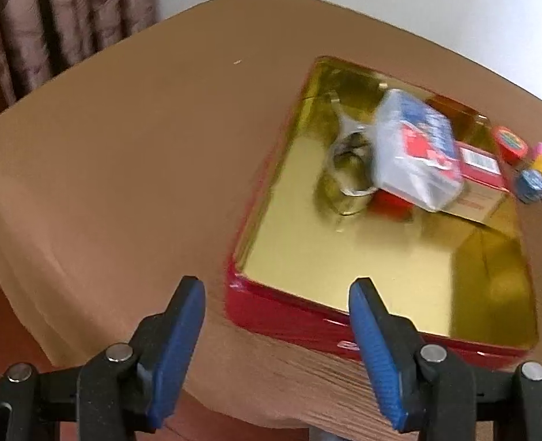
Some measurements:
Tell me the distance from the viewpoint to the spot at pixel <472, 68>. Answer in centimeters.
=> 50.9 cm.
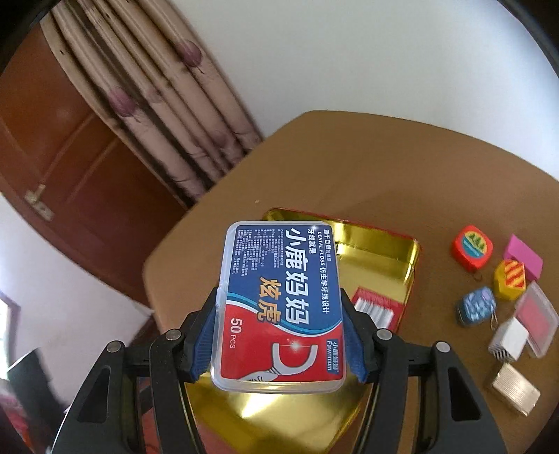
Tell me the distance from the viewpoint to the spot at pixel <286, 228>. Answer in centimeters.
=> 11.8 cm.
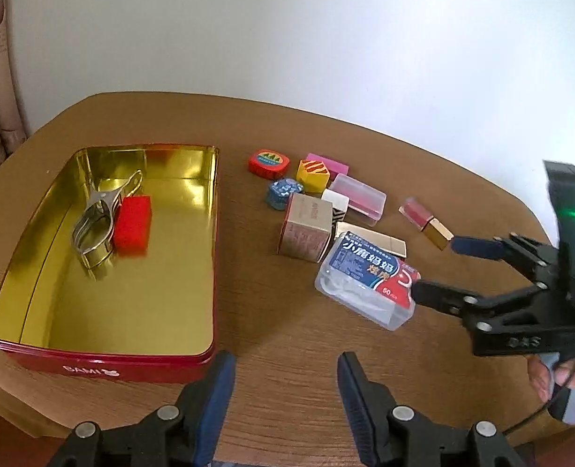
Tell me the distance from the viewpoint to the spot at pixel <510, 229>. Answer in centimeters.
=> 46.4 cm.
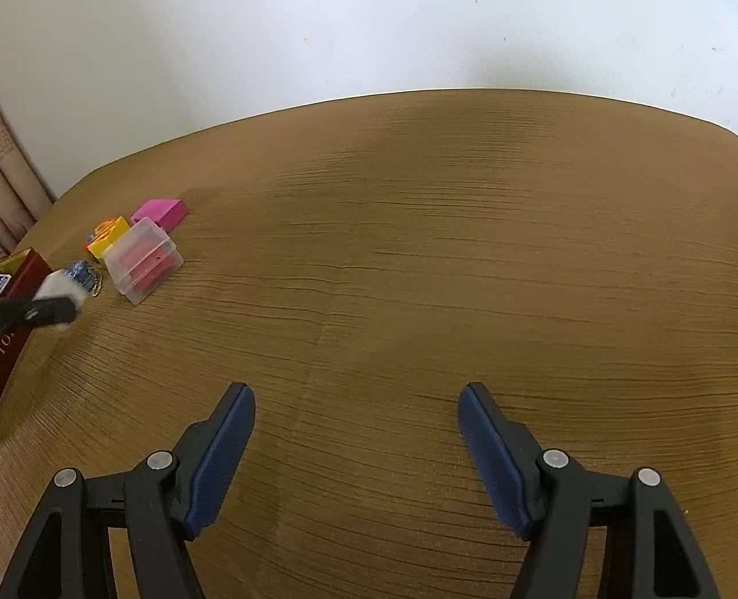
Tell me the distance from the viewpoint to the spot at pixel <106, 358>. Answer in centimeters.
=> 18.9 cm.
